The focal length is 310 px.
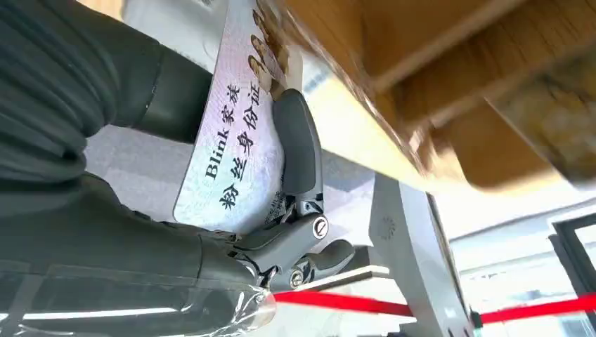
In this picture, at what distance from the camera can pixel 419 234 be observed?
3.963 ft

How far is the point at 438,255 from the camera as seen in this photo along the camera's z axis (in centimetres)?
122.9

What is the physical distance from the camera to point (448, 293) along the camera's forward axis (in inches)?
44.21
